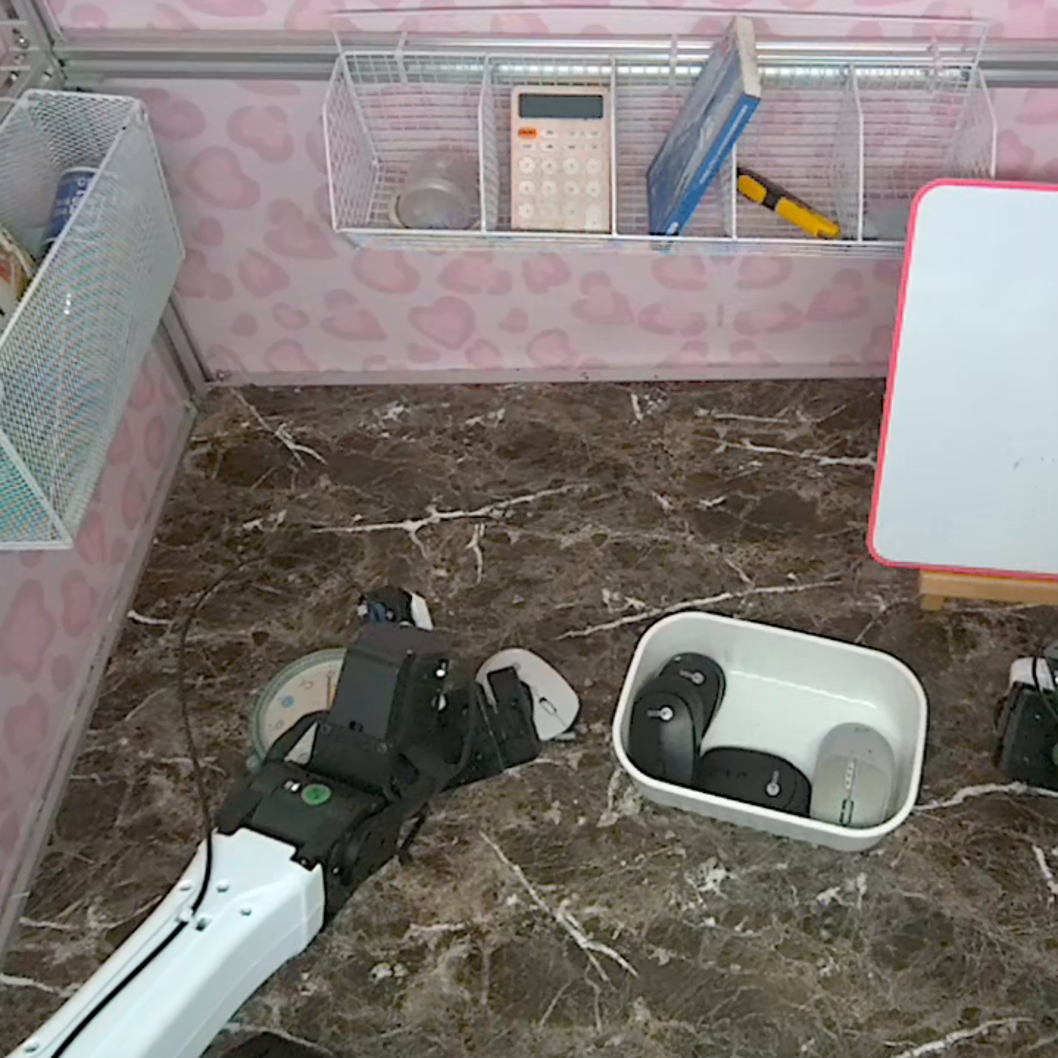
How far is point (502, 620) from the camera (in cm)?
103.6
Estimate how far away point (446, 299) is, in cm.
119.6
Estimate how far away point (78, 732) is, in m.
1.016
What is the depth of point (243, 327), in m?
1.218
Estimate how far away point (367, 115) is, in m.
0.994
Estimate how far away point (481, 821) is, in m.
0.913
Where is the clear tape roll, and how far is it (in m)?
(425, 205), 0.992 m
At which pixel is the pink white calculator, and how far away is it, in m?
(561, 147), 0.966 m
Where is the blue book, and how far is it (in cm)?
(687, 164), 92.7 cm
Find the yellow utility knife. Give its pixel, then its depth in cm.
(798, 214), 99.8 cm
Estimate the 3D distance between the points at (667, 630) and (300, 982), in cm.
39.1
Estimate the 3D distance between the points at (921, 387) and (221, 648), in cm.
67.9
